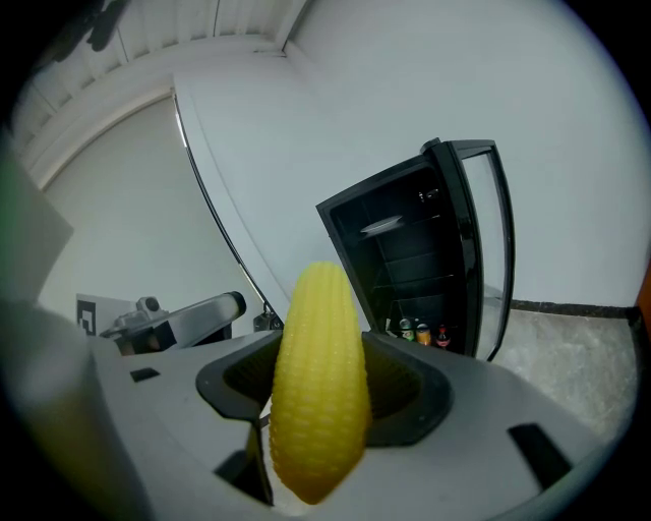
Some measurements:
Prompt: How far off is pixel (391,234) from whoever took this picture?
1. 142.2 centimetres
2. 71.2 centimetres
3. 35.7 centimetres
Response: 2

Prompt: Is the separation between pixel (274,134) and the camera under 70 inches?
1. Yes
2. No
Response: 1

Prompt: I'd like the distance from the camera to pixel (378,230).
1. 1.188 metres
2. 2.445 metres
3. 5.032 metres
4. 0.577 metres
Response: 4

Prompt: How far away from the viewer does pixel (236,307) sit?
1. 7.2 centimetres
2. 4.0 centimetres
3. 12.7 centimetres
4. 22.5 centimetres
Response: 3

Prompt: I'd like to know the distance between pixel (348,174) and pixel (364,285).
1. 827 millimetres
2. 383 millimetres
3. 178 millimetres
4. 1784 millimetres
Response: 1

